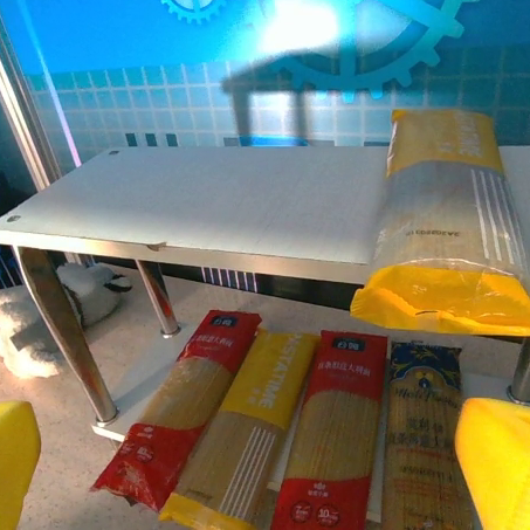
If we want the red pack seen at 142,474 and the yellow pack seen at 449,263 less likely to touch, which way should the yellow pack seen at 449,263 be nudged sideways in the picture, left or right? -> right
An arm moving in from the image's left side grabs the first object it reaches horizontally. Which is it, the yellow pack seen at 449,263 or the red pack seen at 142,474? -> the red pack
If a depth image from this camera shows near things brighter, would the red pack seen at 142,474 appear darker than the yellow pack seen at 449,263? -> yes
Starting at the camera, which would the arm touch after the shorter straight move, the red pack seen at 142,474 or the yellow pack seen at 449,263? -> the yellow pack
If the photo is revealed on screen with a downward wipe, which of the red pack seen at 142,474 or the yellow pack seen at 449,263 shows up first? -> the yellow pack
